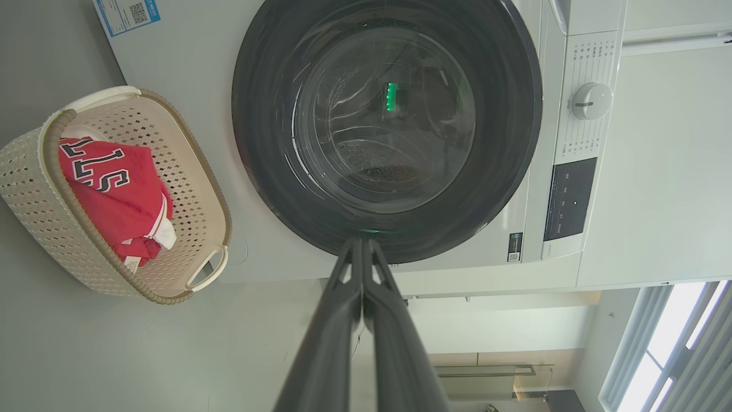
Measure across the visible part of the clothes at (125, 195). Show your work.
Real span ≈ 17.8 cm
Edge pixels: (93, 137), (158, 254)
Apparent span = √((158 − 93)² + (254 − 137)²) = 134 px
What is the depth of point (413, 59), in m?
0.433
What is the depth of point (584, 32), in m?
0.405
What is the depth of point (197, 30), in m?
0.401
